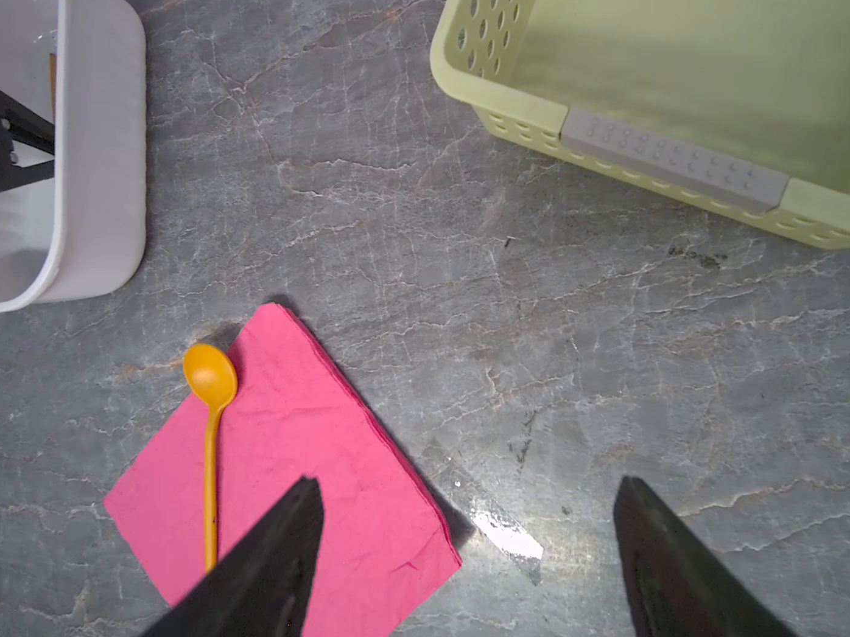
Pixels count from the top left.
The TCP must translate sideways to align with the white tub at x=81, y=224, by 24.3 centimetres to the left.
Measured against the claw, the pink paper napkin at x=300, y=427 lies left.
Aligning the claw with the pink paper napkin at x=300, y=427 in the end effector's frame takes 10.7 centimetres to the left and 12.1 centimetres down.
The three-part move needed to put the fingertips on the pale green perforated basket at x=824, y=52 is 18.5 centimetres to the right, 8.6 centimetres up and 17.0 centimetres forward.
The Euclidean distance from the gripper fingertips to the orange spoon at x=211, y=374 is 24.8 centimetres.
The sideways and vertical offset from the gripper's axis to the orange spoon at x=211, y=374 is 16.9 centimetres to the left and 9.5 centimetres down.
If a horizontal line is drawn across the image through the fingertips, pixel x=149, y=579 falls below it.
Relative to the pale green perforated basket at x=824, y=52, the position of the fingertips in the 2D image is lower.
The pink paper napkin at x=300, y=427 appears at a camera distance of 26.9 centimetres.
